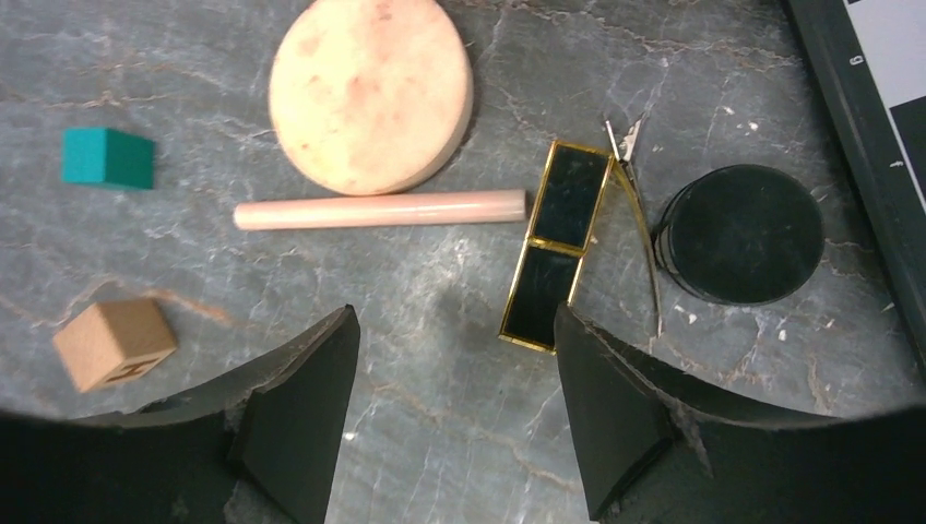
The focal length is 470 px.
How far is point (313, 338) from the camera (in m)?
0.111
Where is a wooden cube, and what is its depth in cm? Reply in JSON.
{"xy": [114, 343], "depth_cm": 20.3}
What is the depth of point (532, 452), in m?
0.192
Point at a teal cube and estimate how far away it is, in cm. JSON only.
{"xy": [107, 157], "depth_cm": 21.2}
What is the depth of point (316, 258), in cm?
21.4
